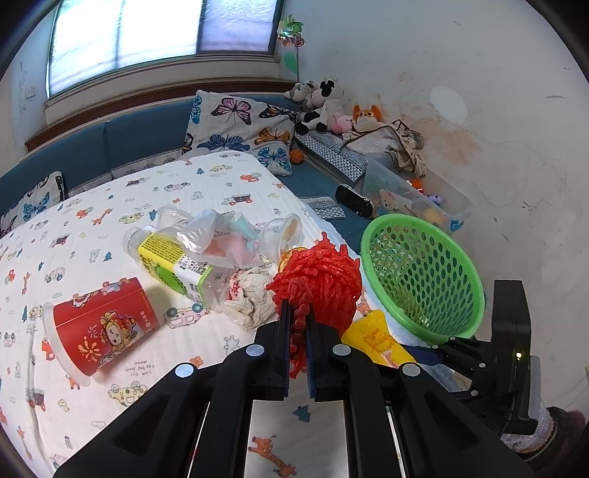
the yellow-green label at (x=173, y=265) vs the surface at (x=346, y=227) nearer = yellow-green label at (x=173, y=265)
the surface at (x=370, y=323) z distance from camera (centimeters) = 22.5
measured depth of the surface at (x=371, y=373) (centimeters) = 6.5
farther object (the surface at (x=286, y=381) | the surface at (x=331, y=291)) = surface at (x=331, y=291)
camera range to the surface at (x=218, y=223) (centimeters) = 23.4
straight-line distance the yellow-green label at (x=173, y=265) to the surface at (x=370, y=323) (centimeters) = 21.4
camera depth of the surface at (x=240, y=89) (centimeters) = 119.5
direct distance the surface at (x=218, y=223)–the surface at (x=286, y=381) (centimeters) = 19.8
